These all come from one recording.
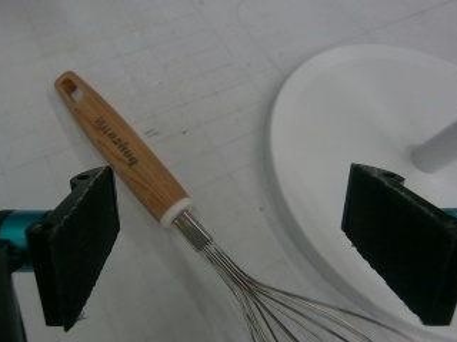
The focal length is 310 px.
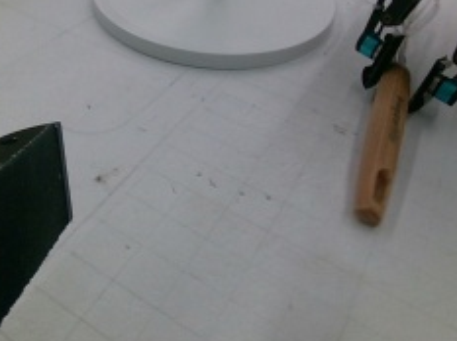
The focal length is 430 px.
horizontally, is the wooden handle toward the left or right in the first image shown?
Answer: left
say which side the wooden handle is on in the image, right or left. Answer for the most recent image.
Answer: right
